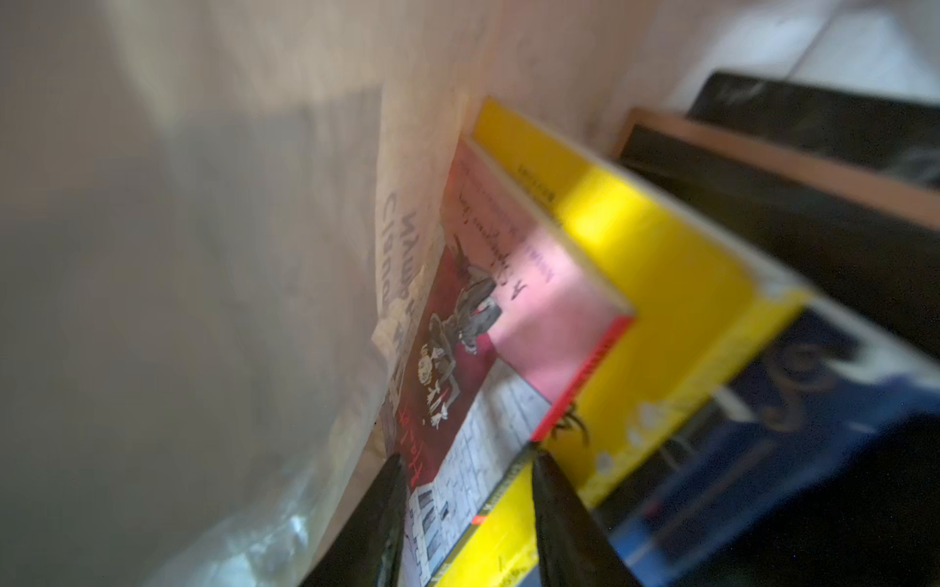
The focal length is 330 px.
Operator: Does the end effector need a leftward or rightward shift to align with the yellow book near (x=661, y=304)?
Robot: The answer is right.
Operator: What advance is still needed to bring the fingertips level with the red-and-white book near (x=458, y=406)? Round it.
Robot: That'd be 4 cm.
